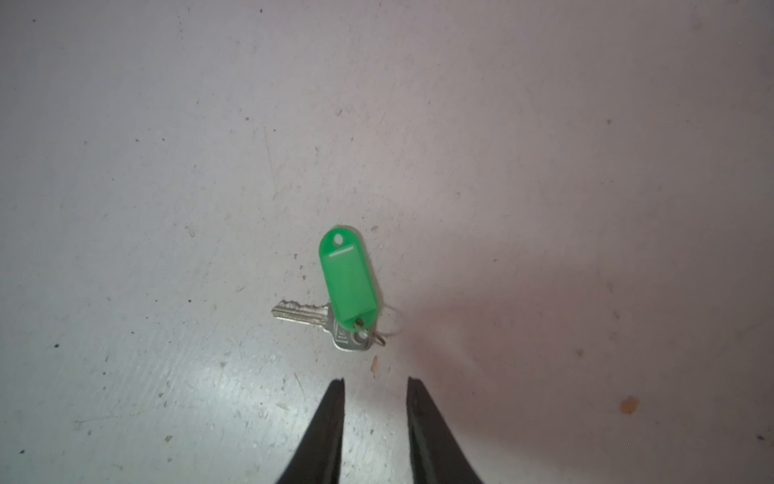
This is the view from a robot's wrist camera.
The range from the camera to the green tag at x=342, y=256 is 138 millimeters.
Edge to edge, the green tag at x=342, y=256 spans 22 millimeters.
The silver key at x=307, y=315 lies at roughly 140 millimeters from the camera.
